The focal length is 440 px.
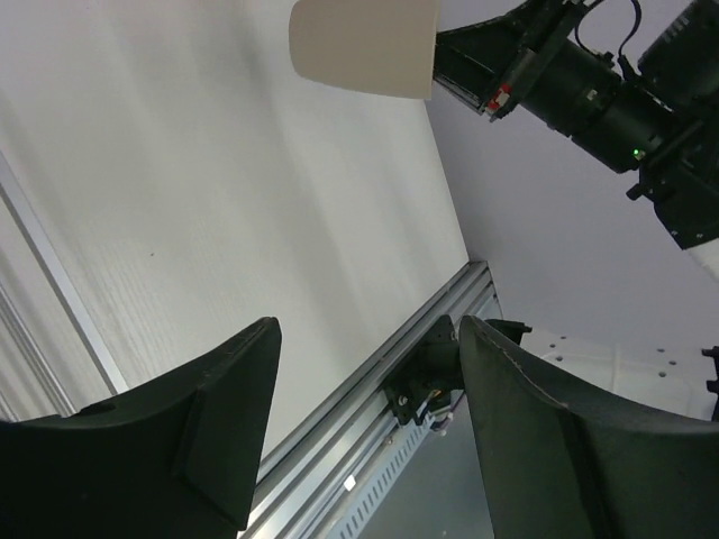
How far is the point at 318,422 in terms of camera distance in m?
0.471

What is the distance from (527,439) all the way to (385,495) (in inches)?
20.39

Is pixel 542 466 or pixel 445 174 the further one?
pixel 445 174

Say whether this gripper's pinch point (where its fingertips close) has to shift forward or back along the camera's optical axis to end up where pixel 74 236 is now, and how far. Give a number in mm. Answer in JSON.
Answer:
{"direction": "forward", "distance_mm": 156}

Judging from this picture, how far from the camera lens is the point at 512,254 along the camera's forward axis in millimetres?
833

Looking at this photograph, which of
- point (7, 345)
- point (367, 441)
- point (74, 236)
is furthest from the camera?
point (367, 441)

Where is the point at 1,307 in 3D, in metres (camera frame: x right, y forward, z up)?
(-0.225, 0.269, -0.023)

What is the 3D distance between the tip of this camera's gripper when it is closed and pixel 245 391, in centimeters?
5.1

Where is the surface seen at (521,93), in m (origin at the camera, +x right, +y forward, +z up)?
(0.115, 0.321, 0.130)

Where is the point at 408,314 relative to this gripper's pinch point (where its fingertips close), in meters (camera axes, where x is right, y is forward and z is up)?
(0.061, 0.482, -0.045)

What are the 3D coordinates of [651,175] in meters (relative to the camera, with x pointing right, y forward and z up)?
(0.213, 0.324, 0.070)

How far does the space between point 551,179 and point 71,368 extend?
0.717 metres

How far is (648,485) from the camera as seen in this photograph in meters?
0.052

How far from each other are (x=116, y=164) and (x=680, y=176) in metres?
0.417

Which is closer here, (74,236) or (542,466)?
(542,466)

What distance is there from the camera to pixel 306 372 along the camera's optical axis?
1.519 feet

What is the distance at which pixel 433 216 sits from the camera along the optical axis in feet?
2.373

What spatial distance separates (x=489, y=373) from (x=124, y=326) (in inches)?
11.85

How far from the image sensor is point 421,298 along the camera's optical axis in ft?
2.181

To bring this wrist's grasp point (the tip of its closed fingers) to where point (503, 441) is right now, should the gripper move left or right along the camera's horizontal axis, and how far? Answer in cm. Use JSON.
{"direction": "right", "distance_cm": 3.1}

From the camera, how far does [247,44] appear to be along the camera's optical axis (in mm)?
450

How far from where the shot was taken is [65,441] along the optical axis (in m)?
0.047

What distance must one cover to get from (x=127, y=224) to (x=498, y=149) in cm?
62.6

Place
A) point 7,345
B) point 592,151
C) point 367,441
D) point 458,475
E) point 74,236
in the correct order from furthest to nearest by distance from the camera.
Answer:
point 458,475, point 367,441, point 592,151, point 74,236, point 7,345

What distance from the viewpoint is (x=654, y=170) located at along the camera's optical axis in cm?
32.1

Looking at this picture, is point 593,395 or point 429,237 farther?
point 429,237

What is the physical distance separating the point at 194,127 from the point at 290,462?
0.329 m
